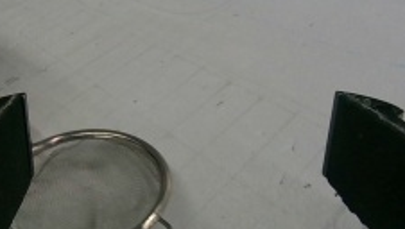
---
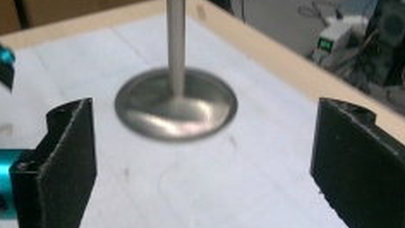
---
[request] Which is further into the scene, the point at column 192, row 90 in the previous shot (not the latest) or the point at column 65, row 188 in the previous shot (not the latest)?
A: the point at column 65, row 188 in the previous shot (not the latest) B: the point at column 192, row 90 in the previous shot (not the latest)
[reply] B
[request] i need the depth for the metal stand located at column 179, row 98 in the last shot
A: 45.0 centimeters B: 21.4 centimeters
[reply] A
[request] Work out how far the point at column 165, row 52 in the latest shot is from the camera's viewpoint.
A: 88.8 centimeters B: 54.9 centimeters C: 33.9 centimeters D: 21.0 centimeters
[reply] B
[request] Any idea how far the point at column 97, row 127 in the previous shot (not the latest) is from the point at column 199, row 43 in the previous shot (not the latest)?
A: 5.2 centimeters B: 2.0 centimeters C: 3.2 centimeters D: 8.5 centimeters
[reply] D
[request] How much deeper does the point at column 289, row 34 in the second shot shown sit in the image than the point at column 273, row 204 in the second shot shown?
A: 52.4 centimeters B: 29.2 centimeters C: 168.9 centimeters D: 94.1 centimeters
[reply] C
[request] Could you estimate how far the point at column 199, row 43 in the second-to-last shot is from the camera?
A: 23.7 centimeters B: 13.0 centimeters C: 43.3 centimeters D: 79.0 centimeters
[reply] A
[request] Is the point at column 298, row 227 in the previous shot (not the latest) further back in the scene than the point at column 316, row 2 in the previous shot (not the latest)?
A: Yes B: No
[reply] B
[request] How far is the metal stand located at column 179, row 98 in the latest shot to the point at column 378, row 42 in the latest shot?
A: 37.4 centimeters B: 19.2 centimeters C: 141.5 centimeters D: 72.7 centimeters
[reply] C
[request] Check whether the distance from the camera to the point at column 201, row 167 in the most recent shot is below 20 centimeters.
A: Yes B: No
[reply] B
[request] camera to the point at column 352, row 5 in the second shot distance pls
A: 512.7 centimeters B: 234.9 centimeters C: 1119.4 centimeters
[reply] B
